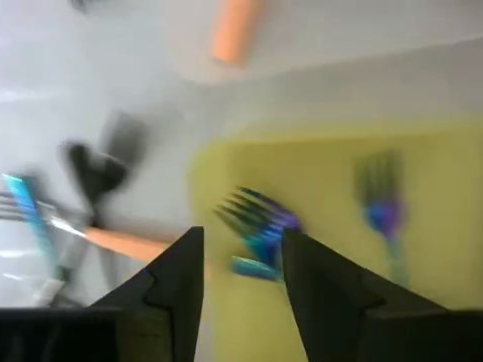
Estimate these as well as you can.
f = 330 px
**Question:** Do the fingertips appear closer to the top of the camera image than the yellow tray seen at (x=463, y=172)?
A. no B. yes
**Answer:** A. no

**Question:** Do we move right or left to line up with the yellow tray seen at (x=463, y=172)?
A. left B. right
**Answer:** B. right

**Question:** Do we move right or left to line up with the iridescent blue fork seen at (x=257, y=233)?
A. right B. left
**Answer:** A. right

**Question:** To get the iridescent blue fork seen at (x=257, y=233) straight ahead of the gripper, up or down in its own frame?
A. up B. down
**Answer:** B. down

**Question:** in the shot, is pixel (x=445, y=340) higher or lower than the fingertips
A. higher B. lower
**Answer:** B. lower

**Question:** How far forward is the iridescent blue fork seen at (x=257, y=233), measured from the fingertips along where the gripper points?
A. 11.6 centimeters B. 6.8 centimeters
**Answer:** A. 11.6 centimeters

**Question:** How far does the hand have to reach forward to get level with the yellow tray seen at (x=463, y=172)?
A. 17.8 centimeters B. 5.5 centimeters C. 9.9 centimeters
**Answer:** C. 9.9 centimeters

